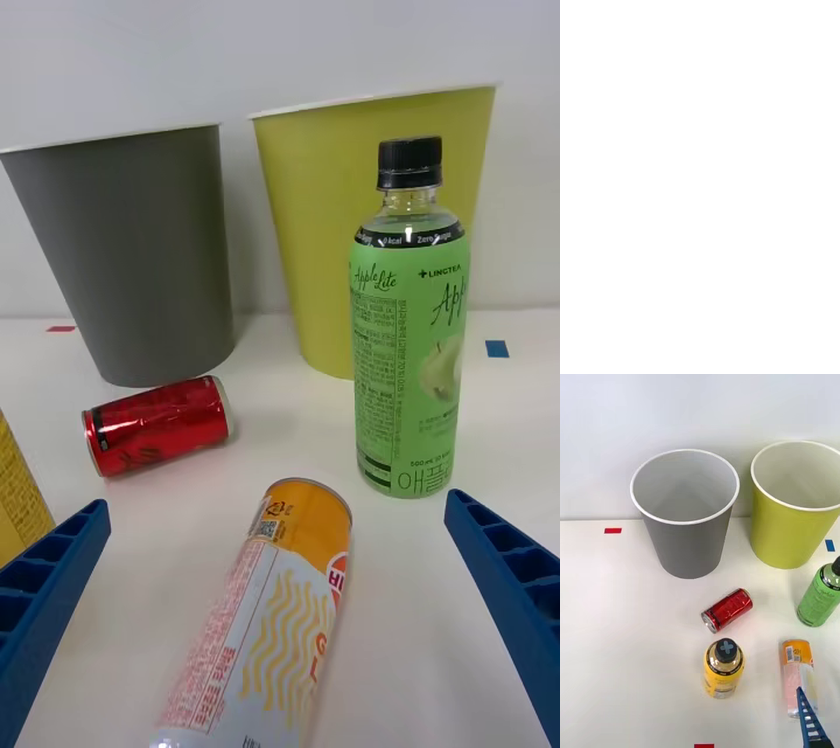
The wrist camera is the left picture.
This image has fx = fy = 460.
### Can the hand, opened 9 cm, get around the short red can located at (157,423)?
yep

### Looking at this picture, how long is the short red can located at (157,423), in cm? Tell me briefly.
That's around 10.1 cm.

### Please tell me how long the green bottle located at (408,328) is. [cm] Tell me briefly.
It comes to about 20.6 cm.

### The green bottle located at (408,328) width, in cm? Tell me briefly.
I'd estimate 6.0 cm.

